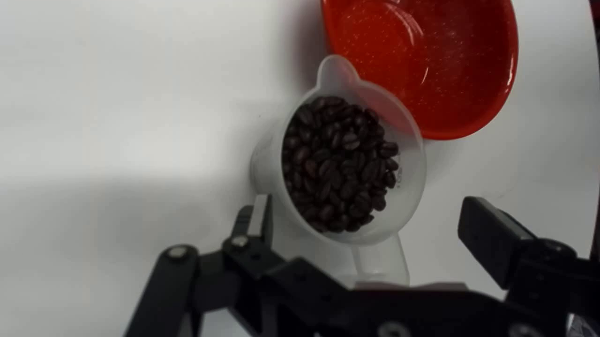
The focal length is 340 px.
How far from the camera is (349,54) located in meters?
0.276

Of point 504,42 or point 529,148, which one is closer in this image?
point 504,42

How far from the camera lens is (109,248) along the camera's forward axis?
208mm

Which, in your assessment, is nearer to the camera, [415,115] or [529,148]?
[415,115]

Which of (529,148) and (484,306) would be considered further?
(529,148)

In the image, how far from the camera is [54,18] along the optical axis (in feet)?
0.677

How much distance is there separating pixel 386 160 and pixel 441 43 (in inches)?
6.44

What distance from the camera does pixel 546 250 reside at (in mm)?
112

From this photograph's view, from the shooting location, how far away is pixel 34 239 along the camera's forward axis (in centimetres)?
19.5

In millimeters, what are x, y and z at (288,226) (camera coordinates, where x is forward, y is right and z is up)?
(246, -8, -41)

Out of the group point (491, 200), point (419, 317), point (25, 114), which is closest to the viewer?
point (419, 317)

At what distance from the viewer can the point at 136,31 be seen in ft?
0.728

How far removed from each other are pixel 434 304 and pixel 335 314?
3.0 cm

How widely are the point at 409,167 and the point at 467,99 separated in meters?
0.105

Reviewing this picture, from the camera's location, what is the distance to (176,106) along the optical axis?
22.7 centimetres

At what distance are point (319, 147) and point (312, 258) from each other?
0.326 ft

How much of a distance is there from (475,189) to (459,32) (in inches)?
5.43

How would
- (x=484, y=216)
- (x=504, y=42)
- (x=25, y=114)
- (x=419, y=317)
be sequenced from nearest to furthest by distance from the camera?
1. (x=419, y=317)
2. (x=484, y=216)
3. (x=25, y=114)
4. (x=504, y=42)

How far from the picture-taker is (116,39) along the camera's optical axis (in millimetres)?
217

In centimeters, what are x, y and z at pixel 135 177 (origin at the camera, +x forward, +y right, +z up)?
(21.5, -10.3, -0.5)

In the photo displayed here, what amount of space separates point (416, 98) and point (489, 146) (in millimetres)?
94

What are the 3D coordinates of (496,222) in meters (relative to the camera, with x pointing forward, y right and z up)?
(0.133, 0.076, -0.021)

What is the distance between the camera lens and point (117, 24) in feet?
0.716
